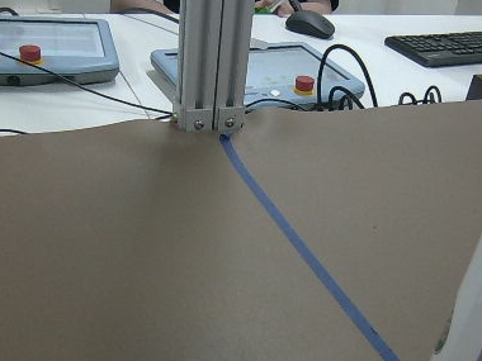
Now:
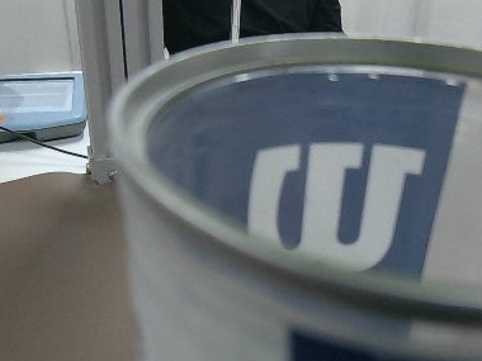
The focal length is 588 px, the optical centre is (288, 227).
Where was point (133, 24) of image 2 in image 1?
out of view
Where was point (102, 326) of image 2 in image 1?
[228, 246]
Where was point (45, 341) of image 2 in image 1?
[188, 255]
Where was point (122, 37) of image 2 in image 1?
[221, 5]
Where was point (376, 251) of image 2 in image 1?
out of view
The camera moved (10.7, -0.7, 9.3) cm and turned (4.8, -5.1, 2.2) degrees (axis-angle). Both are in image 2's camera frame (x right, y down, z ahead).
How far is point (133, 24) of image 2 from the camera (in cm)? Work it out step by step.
Same point in image 1: out of view, so can't triangulate
Depth by eye ≈ 44.5 cm
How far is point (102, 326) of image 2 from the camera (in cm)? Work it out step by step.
Same point in image 1: (228, 246)
Lens distortion: small
Without the rotation = (228, 246) rotated by (-4.8, 5.1, -2.2) degrees = (282, 297)
Shift in x = 282 - 102 = 180 px
Pixels from centre = 282 - 288 = -6 px
Depth = (focal length × move right - pixels from centre × move ahead) / shift = (588 × 10.7 - (-6) × 9.3) / 180 = (6291.6 - (-55.8)) / 180 = 6347.4 / 180 = 35.3 cm
